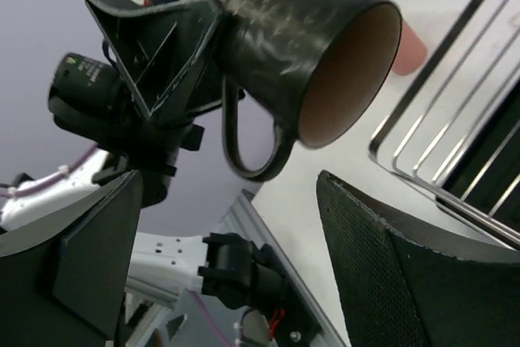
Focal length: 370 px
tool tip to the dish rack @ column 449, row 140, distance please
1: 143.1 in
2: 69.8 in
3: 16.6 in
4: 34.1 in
3
